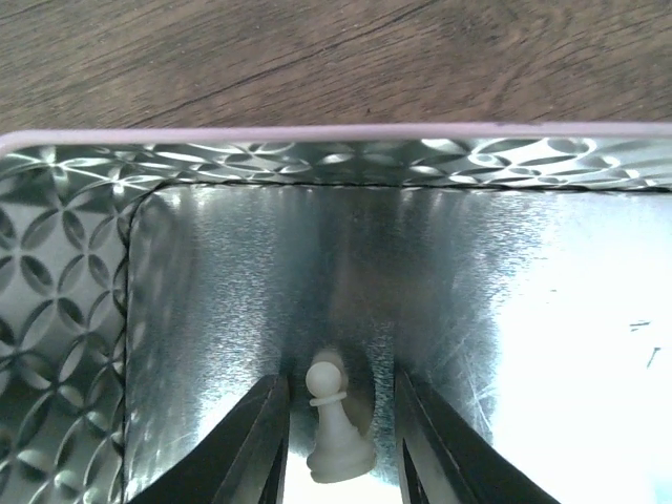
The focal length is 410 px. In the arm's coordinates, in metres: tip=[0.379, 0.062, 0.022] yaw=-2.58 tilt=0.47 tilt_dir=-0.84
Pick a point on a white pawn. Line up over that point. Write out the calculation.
White pawn: at (343, 456)
Going straight down, the gripper lands at: (340, 399)
Error right in the picture ≈ 0.001 m
Error up in the picture ≈ -0.011 m
Picture right, in the arm's axes = (cos(yaw), sin(yaw)) = (cos(-2.58), sin(-2.58)) = (-0.846, -0.533)
Picture up, in the arm's axes = (-sin(yaw), cos(yaw)) = (0.533, -0.846)
Move = error right * picture right + error up * picture up = 0.001 * (-0.846, -0.533) + (-0.011) * (0.533, -0.846) = (-0.007, 0.009) m
New position = tip + move = (0.379, 0.062) + (-0.007, 0.009) = (0.372, 0.071) m
Length of the move = sqrt((-0.007)^2 + 0.009^2) = 0.011 m
Already lined up (within 0.02 m)? 0.011 < 0.02, so yes
